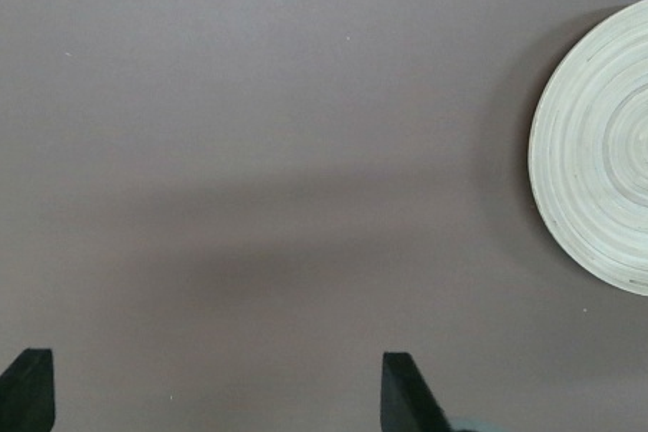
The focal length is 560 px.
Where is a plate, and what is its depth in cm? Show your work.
Position in the image: (612, 154)
Opposite edges: (619, 12), (619, 286)
Span in pixels = 286 - 12 = 274 px
Physical span: about 26.5 cm
Distance from the camera = focal length * physical span / span in pixels = 560 * 26.5 / 274 = 54.2 cm
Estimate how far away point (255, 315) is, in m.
0.592
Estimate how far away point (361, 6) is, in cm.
54.5
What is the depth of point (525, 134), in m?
0.560
